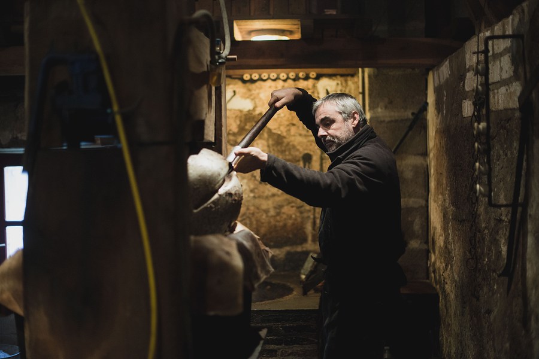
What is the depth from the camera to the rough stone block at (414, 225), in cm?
401.2
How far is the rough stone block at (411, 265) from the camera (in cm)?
401.2
